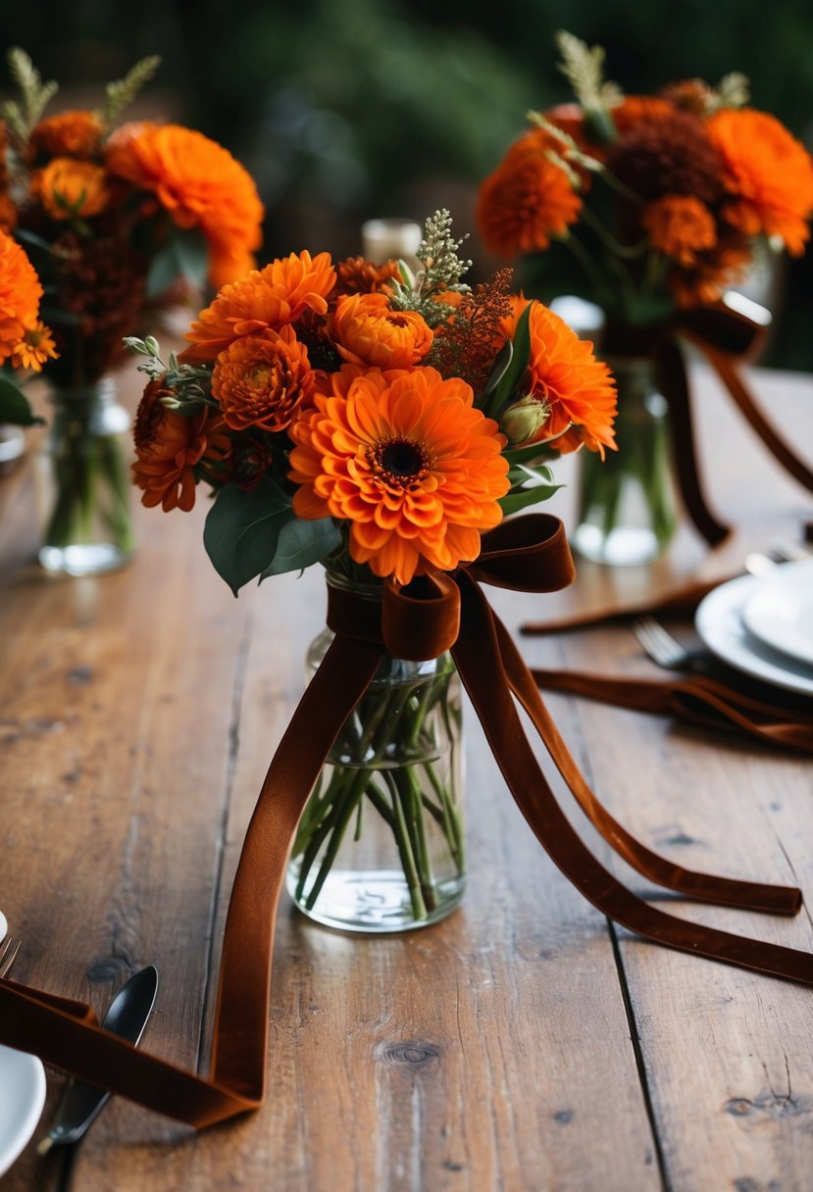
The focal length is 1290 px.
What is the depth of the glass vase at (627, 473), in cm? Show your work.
Endpoints: (643, 359), (620, 566)
Actual size: about 22.3 cm
Size in pixels = sqrt((643 - 620)^2 + (566 - 359)^2) = 208 px
Depth = focal length * actual size / size in pixels = 1290 * 22.3 / 208 = 138.3 cm
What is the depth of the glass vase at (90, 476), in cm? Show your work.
Endpoints: (85, 388), (84, 576)
Actual size: about 19.6 cm
Size in pixels = sqrt((85 - 84)^2 + (576 - 388)^2) = 188 px
Depth = focal length * actual size / size in pixels = 1290 * 19.6 / 188 = 134.5 cm
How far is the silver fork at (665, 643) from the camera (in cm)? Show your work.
Endpoints: (635, 628), (706, 668)
Actual size: about 7.5 cm
Size in pixels = sqrt((706 - 635)^2 + (668 - 628)^2) = 81 px
Depth = focal length * actual size / size in pixels = 1290 * 7.5 / 81 = 119.4 cm
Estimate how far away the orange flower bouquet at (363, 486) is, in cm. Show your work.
Endpoints: (435, 214), (435, 923)
Actual size: about 39.5 cm
Size in pixels = 923 - 214 = 709 px
Depth = focal length * actual size / size in pixels = 1290 * 39.5 / 709 = 71.9 cm
